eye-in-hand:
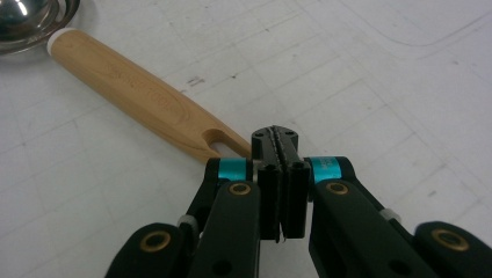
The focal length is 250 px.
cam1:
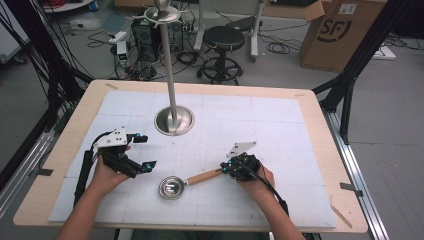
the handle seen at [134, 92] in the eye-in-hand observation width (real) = 2.2cm
